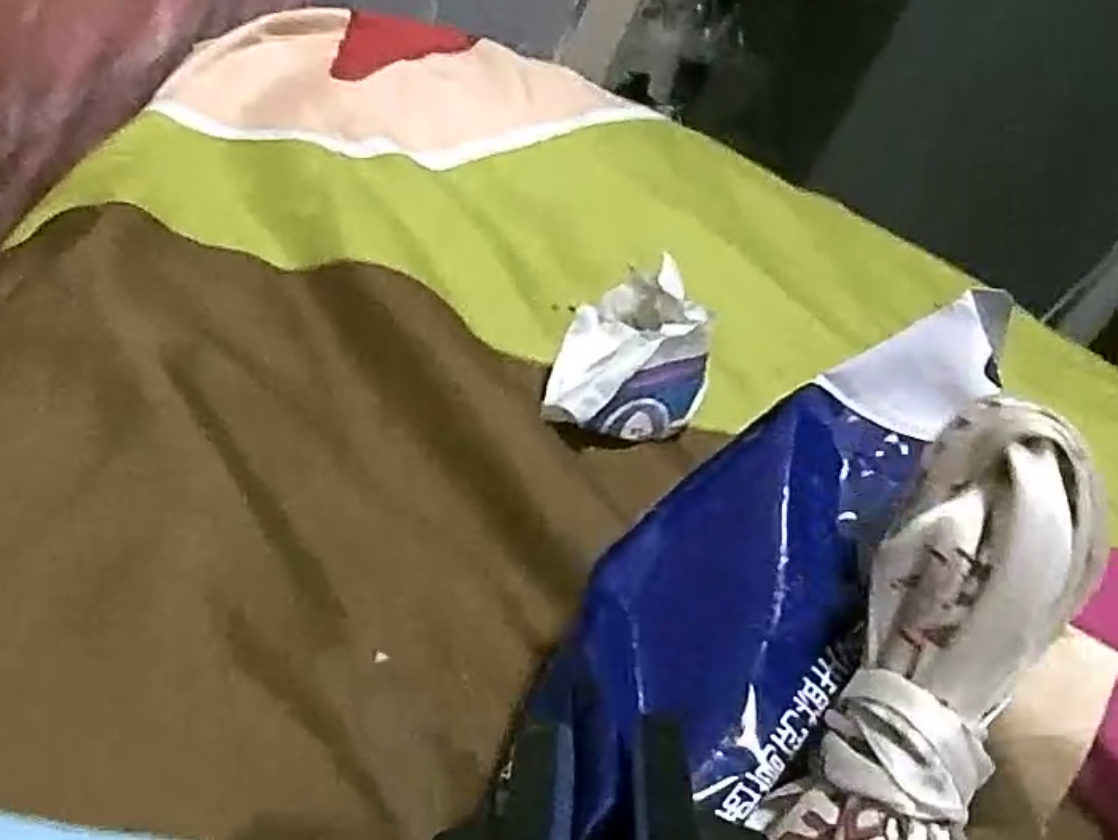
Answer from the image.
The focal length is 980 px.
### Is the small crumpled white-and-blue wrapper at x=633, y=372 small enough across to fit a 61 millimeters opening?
Yes.

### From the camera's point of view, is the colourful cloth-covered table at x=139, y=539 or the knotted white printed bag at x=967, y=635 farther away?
The colourful cloth-covered table.

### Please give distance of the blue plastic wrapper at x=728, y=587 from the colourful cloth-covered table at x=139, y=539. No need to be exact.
93 millimeters.

